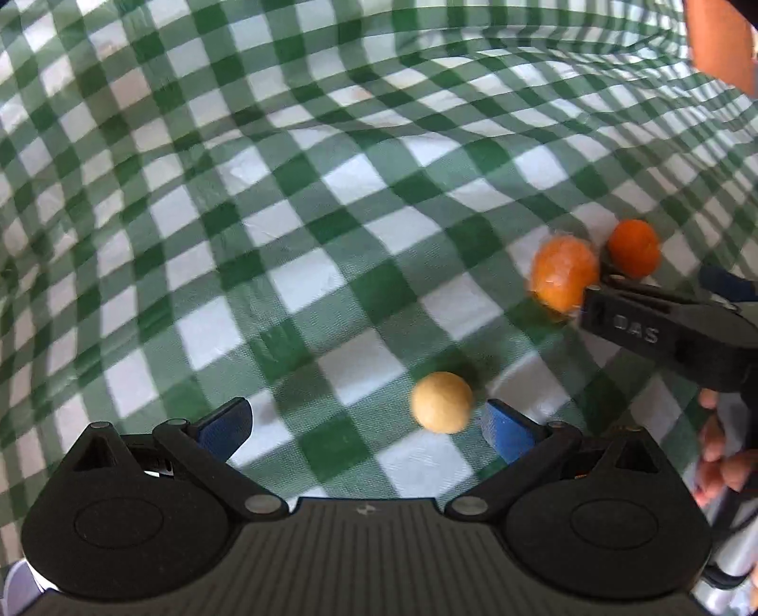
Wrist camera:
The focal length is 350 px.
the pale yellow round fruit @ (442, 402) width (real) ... 28mm.
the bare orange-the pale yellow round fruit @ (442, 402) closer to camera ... The pale yellow round fruit.
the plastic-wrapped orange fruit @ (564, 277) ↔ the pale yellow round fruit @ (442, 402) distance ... 87mm.
